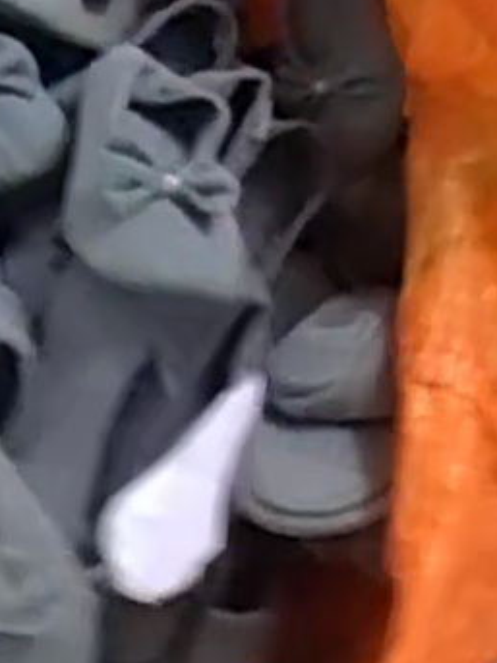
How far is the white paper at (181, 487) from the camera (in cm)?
82.1
